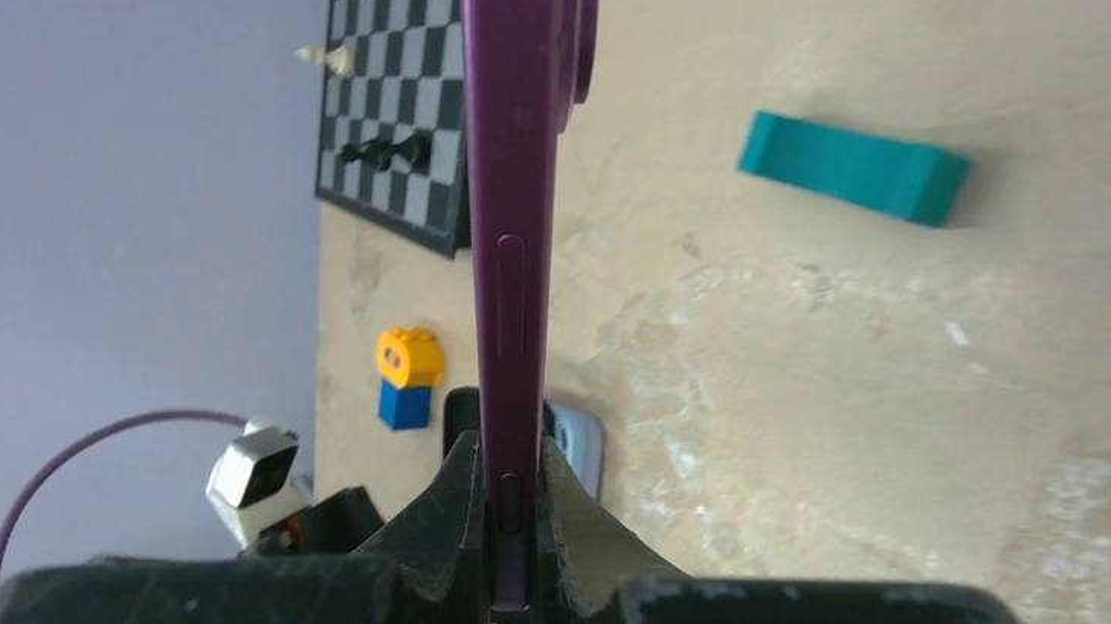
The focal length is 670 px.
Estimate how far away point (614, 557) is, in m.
0.080
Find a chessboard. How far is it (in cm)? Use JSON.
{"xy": [399, 99], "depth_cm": 52.8}
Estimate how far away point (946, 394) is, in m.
0.229
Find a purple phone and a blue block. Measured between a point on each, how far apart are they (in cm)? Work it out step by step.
Purple phone: pixel (530, 29), depth ≈ 5.7 cm
Blue block: pixel (893, 176), depth ≈ 22.3 cm
Gap across the image ≈ 13.2 cm
Depth gap = 22.3 - 5.7 = 16.6 cm
Distance = sqrt(gap across the image^2 + depth gap^2) = sqrt(13.2^2 + 16.6^2) = 21.2 cm
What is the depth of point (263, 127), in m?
0.758
